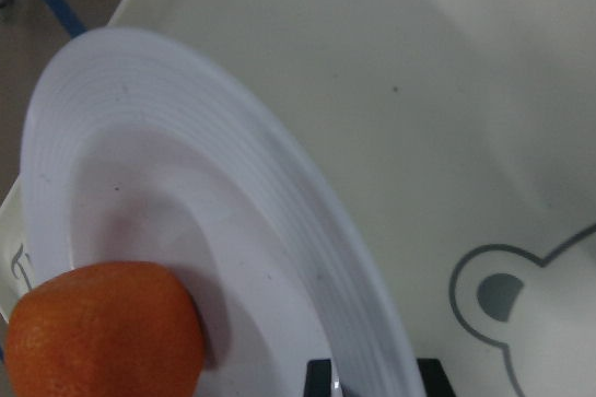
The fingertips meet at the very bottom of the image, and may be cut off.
Would the gripper still be short of the orange located at column 105, row 349 after advancing 9 mm in the direction it points?
Yes.
Gripper aimed at the orange located at column 105, row 349, within 50 mm?
No.
I need to know whether the plate located at column 155, row 161 is less than 60 mm from the hand's fingertips.
No.
